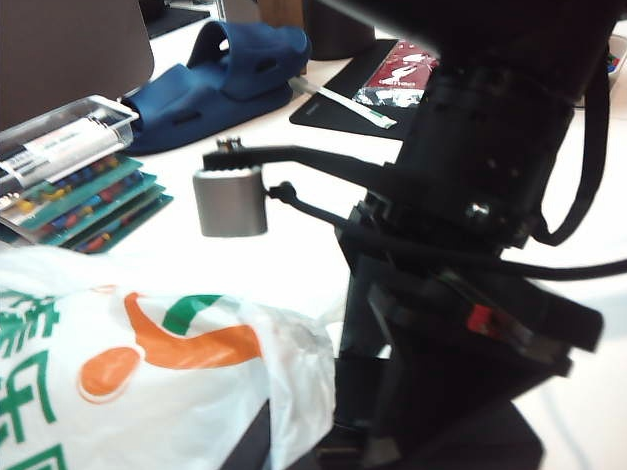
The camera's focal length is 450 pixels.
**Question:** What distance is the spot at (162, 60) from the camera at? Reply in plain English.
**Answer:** Roughly 34.1 inches from the viewpoint.

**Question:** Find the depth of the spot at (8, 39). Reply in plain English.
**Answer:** Its depth is about 20.7 inches.

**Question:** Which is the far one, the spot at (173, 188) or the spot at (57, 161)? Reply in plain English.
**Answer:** The spot at (173, 188) sits farther back.

